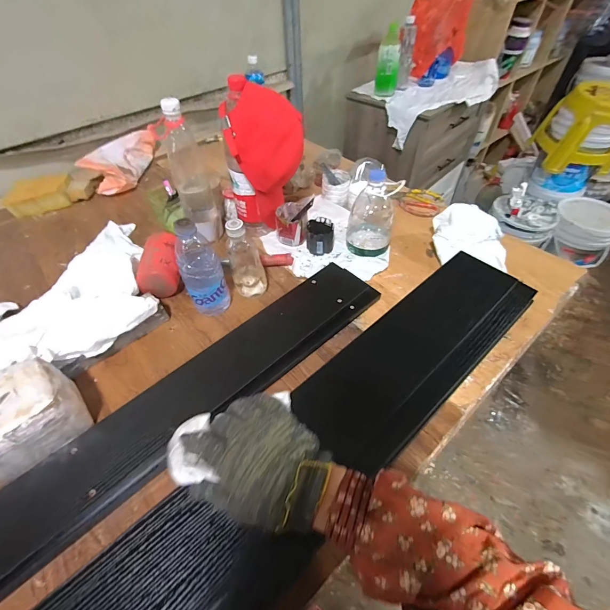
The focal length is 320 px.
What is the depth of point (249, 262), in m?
0.560
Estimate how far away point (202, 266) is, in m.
0.531
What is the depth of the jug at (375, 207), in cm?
67.6
